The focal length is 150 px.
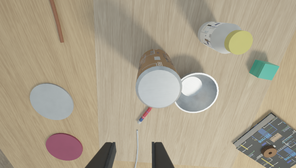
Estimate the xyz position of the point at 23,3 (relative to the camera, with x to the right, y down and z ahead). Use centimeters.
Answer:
(-22.5, -14.5, 27.9)

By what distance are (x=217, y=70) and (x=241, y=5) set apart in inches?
4.91

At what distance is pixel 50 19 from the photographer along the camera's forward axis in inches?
11.42

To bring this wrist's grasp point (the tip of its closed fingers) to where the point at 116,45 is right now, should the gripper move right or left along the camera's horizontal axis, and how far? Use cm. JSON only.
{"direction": "left", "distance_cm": 5.2}

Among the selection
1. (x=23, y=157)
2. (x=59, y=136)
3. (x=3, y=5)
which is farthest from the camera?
(x=23, y=157)

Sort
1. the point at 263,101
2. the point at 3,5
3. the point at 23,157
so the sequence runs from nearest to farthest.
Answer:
the point at 3,5 → the point at 263,101 → the point at 23,157

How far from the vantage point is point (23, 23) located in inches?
11.52

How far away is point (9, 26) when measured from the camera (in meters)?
0.295

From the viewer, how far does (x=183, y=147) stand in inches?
16.63

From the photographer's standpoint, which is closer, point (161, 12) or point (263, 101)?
point (161, 12)

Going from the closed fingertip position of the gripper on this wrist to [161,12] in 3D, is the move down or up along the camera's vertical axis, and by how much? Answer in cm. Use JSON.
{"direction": "up", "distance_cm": 17.9}

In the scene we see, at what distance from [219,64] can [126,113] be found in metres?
0.237

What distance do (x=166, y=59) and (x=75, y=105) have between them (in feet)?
0.830

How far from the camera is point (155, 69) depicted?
0.203 metres

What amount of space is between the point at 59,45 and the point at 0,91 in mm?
191

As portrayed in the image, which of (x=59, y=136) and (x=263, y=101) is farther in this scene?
(x=59, y=136)

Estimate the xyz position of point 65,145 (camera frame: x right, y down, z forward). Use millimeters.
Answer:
(-221, 164, 413)

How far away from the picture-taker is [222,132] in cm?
40.1

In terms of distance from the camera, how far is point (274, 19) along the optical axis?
0.290 metres

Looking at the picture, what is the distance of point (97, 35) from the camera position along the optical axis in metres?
0.302

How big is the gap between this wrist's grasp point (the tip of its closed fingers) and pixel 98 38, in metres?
0.246

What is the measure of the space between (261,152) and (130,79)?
39.0 centimetres

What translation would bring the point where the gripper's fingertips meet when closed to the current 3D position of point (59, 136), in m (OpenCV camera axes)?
(-0.220, 0.088, 0.282)

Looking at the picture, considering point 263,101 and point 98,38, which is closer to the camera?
point 98,38

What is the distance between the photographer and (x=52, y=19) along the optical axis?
290 mm

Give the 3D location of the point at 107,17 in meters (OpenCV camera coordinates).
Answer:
(-0.076, -0.123, 0.289)

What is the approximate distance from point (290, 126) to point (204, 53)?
1.021ft
